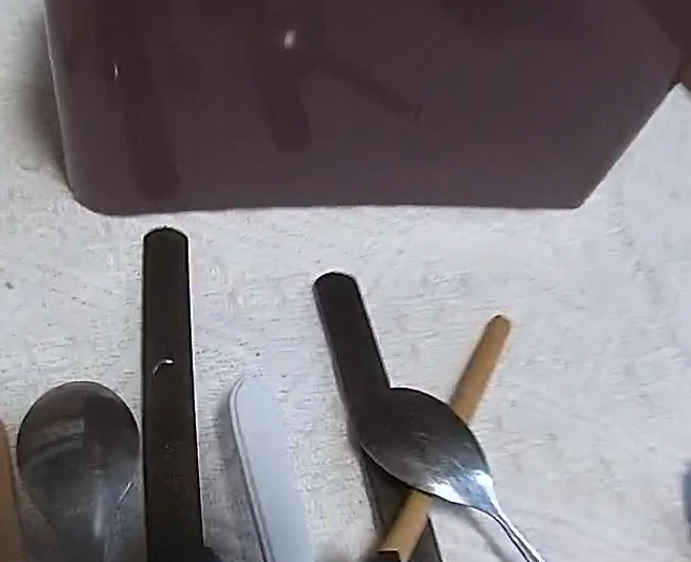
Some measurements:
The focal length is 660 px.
Question: Can you tell how far the point at (581, 318) is from the camera (millimetres)?
Answer: 201

Question: Say which is nearer to the lens: the point at (4, 348) or the point at (612, 158).
Answer: point at (4, 348)

Question: If I'm looking through this camera, how far away is the point at (23, 151) (millimetres)?
Answer: 185

Question: Which one is closer up, the point at (563, 349) or the point at (177, 56)?
Answer: point at (177, 56)

Question: How far away does the point at (443, 152) sit from the point where this was shot (millimetres)?
Answer: 190

